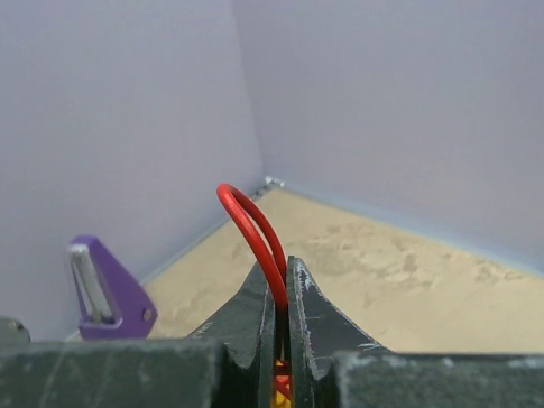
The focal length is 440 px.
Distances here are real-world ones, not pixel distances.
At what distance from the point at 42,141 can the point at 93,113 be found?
0.096m

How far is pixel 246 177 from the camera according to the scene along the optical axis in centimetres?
108.3

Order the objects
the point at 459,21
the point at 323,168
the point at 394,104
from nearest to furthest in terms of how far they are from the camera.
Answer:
the point at 459,21, the point at 394,104, the point at 323,168

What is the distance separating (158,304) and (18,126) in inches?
14.78

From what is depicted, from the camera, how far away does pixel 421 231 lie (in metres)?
0.848

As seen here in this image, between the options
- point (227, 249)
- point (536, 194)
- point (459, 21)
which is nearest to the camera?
point (459, 21)

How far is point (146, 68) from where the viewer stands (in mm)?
808

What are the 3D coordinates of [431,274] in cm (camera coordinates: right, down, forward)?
(27.6, 12.2, 75.2)

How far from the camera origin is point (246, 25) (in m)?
0.911

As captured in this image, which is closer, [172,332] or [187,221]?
[172,332]

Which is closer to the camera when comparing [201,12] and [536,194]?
[536,194]

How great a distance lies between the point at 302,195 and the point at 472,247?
15.30 inches

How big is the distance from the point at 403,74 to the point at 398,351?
44.5cm

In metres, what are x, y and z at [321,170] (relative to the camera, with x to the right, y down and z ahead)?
(0.111, -0.073, 0.984)

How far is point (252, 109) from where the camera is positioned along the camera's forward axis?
103.3 centimetres

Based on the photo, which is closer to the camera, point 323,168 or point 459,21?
point 459,21

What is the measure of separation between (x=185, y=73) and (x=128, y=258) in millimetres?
383

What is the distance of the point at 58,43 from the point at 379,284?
645 millimetres

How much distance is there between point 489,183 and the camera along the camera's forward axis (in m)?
0.723

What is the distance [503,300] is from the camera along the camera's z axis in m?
0.679

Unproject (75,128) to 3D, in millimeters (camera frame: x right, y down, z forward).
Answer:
(-324, -125, 741)

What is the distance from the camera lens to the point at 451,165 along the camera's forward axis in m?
0.757

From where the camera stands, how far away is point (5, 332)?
1.118 ft
